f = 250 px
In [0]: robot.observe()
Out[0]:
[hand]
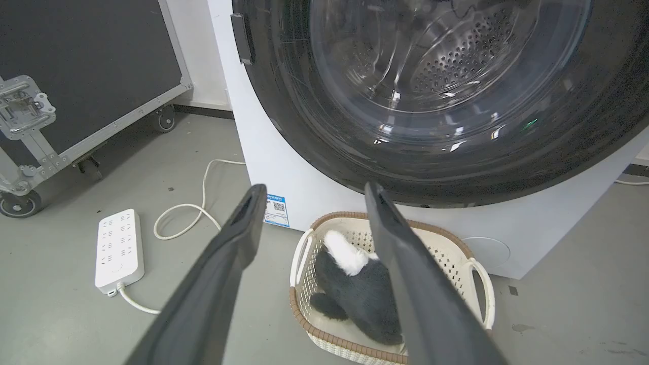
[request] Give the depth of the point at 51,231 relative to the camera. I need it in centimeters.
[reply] 68.9 cm
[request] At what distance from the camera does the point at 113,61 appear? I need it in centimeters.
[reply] 78.0 cm
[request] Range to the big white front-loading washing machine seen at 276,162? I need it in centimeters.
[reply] 49.7 cm
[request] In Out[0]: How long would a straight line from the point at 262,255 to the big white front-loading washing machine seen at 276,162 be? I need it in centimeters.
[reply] 25.5 cm
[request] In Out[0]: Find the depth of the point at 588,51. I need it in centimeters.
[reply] 24.2 cm
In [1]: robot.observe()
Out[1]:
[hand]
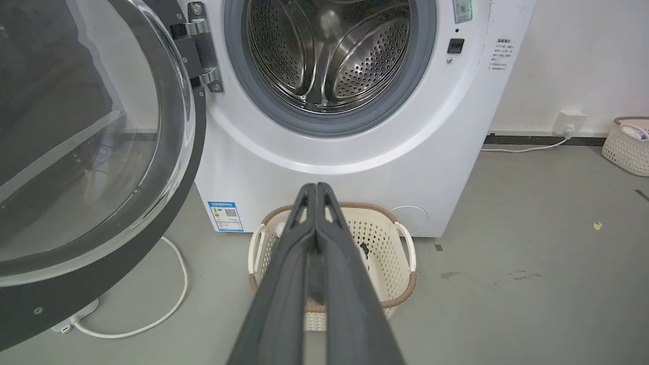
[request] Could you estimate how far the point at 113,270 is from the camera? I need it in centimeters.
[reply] 31.9 cm
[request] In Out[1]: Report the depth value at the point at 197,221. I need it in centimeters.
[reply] 74.8 cm
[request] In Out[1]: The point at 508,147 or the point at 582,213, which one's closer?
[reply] the point at 582,213
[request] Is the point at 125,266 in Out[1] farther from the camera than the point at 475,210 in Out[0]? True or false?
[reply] false
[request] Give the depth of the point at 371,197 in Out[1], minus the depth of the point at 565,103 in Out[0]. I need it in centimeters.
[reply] 30.3 cm
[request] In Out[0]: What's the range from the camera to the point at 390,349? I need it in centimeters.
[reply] 40.1 cm
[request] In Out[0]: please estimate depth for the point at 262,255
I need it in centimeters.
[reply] 60.9 cm
